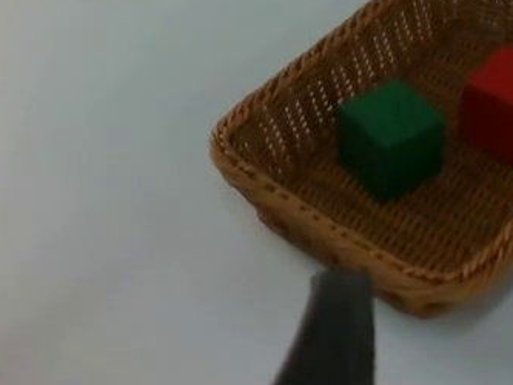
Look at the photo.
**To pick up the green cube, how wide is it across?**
Roughly 2.8 inches.

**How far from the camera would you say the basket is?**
Approximately 22.5 inches.

